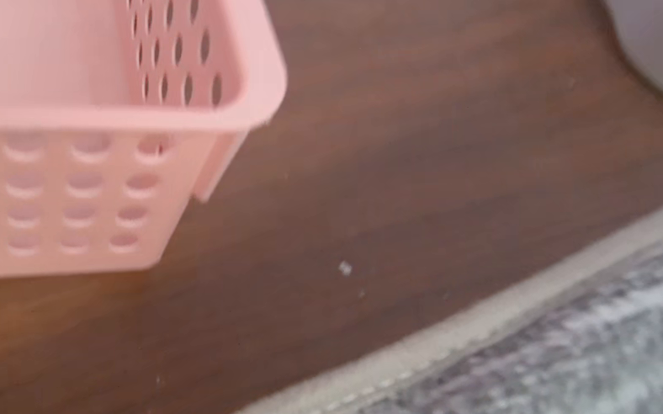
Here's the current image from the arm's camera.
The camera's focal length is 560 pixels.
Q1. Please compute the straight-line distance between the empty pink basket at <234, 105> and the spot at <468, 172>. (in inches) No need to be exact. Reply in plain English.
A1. In the real scene, the empty pink basket at <234, 105> and the spot at <468, 172> are separated by 7 inches, point to point.

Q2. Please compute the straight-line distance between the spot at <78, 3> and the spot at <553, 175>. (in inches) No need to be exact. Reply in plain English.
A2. In the real scene, the spot at <78, 3> and the spot at <553, 175> are separated by 10 inches, point to point.

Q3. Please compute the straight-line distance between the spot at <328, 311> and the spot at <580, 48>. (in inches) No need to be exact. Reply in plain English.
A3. In the real scene, the spot at <328, 311> and the spot at <580, 48> are separated by 11 inches, point to point.

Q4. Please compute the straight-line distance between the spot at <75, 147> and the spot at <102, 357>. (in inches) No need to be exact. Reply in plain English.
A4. In the real scene, the spot at <75, 147> and the spot at <102, 357> are separated by 3 inches, point to point.

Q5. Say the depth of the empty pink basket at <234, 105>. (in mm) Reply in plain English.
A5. Seen from the camera, the empty pink basket at <234, 105> lies at a depth of 134 millimeters.

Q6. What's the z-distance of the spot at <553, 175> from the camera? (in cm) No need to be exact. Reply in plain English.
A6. In camera coordinates, the spot at <553, 175> has a depth of 32 centimeters.

